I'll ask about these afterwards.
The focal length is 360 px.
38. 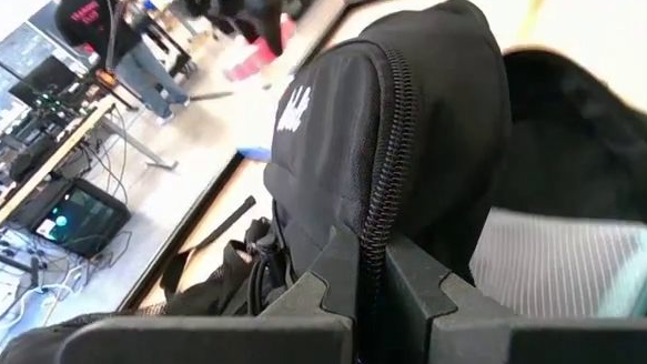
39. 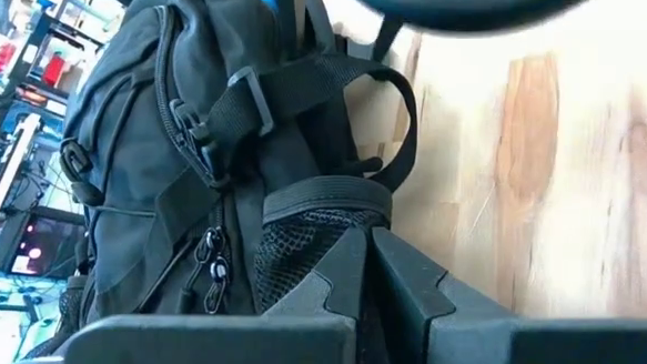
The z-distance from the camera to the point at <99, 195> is 0.23m.
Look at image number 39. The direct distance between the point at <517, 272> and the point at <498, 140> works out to 0.07m.
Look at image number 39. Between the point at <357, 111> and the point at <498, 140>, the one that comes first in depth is the point at <498, 140>.
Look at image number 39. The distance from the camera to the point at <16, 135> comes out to 2.77m.
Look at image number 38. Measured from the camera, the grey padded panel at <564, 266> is 0.20m away.
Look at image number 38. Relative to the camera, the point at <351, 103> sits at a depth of 0.11m.
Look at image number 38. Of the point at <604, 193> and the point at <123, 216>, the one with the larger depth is the point at <123, 216>.
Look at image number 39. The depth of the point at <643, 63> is 0.17m.
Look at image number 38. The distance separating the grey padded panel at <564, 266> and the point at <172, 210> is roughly 2.72m.
